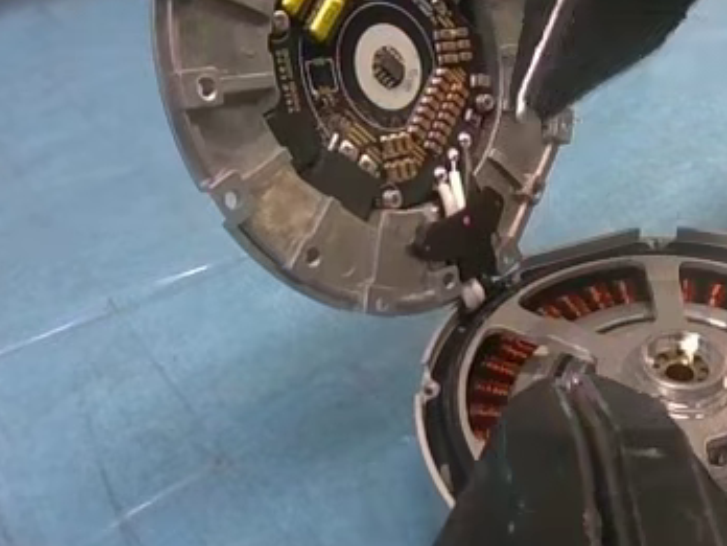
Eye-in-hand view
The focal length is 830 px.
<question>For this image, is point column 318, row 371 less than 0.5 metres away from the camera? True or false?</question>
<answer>true</answer>
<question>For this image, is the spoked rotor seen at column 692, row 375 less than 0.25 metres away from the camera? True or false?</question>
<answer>true</answer>
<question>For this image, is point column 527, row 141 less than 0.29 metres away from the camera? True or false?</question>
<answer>true</answer>
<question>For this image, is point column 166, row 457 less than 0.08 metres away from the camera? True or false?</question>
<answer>false</answer>
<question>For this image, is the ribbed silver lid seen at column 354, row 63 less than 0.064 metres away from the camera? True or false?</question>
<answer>false</answer>
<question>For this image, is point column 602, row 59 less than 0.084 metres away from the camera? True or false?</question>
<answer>false</answer>
